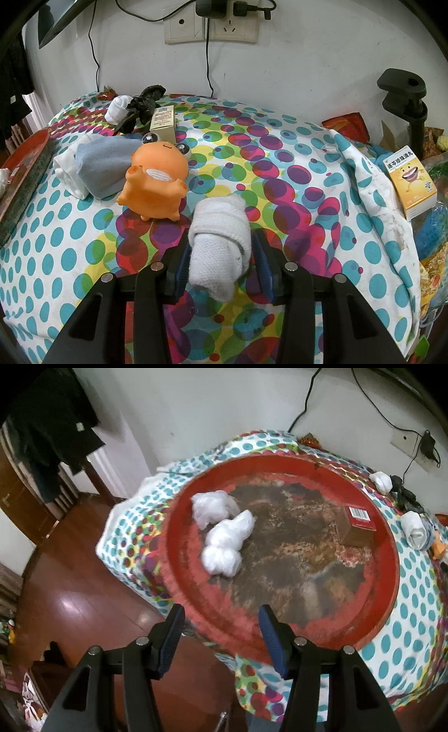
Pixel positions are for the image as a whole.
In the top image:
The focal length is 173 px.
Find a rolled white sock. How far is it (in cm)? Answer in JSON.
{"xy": [218, 244], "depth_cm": 8.0}
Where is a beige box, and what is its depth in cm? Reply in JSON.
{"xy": [164, 122], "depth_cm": 18.1}
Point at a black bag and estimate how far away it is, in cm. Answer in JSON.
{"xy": [146, 103], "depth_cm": 18.2}
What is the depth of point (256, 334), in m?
0.079
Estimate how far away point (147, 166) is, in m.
0.118
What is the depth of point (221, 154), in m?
0.187
